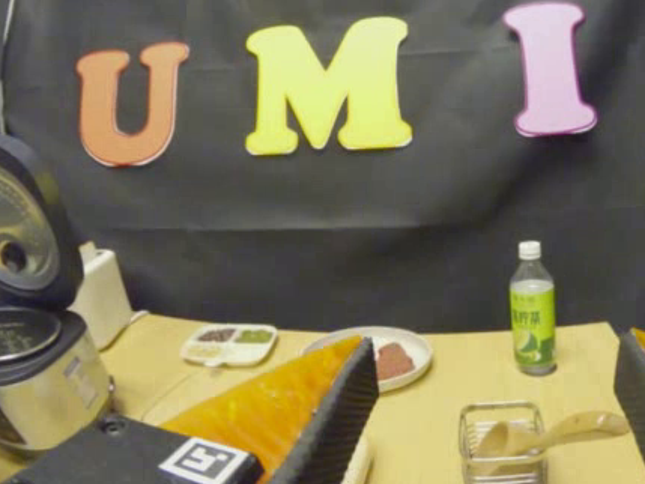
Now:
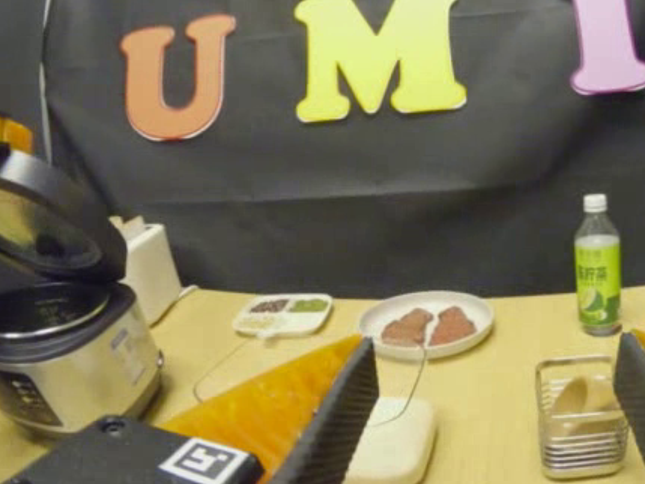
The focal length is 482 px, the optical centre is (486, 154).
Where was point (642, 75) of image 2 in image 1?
[585, 118]
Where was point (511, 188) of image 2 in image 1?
[453, 225]
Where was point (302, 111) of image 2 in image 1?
[252, 144]
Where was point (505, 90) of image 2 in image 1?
[451, 130]
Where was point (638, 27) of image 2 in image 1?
[584, 69]
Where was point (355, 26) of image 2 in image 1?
[305, 60]
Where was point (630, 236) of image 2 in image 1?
[566, 280]
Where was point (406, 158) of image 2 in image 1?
[352, 194]
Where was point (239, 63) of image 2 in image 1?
[191, 92]
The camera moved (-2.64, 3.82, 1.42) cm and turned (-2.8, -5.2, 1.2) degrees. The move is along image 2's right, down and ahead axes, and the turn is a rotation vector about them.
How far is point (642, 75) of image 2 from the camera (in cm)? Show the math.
Same point in image 1: (585, 118)
Lens distortion: too large to triangulate
Depth ~ 89.0 cm
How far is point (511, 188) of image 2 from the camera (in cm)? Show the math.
Same point in image 1: (453, 225)
Lens distortion: too large to triangulate
Depth ~ 93.6 cm
